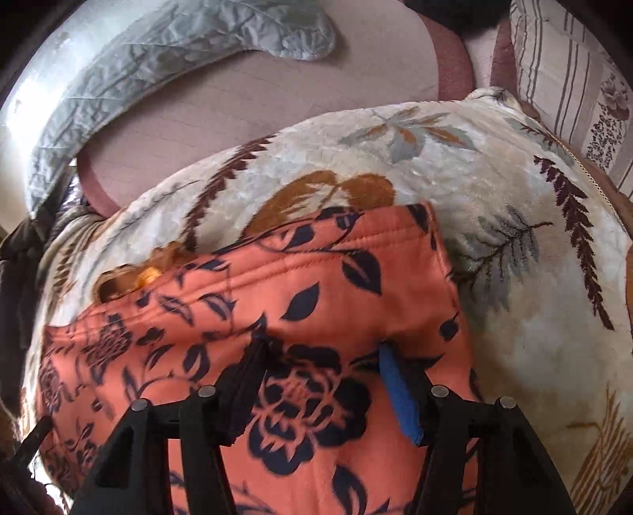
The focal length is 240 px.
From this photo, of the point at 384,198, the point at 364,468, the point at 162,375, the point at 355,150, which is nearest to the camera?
the point at 364,468

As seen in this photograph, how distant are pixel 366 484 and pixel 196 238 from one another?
8.85 inches

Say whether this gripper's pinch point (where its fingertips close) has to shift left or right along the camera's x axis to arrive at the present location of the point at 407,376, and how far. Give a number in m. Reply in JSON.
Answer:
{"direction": "right", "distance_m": 0.032}

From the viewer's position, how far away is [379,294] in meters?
0.12

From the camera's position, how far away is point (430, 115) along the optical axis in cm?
24.1

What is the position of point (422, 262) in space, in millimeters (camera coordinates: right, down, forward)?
(54, -9, 122)

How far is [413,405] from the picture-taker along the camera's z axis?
0.07 m

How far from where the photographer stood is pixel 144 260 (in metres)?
0.21

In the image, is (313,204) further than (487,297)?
Yes

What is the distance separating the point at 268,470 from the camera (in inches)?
3.43

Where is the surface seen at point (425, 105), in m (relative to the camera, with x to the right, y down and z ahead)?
(0.151, -0.248, 0.259)

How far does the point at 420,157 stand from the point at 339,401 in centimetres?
21.6

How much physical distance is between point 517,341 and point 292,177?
227 millimetres

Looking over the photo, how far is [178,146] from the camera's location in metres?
0.28

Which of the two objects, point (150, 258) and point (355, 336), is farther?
point (150, 258)

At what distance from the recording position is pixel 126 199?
0.32 m

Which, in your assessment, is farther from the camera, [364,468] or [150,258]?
[150,258]

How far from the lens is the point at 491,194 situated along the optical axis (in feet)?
0.53

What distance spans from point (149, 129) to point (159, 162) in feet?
0.20

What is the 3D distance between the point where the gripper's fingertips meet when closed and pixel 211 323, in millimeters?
66

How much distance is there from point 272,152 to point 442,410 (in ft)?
0.92

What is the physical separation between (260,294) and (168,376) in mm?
76

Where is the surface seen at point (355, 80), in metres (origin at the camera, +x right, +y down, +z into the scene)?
(0.048, -0.277, 0.253)

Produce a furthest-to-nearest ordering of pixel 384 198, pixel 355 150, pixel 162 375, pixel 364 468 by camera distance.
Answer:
pixel 355 150
pixel 384 198
pixel 162 375
pixel 364 468

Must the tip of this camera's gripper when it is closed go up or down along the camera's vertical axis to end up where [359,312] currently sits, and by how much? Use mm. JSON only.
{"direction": "up", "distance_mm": 21}

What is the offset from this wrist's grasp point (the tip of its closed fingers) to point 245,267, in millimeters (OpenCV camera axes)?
(-43, -42, 1)

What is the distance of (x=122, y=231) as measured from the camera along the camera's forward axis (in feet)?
0.83
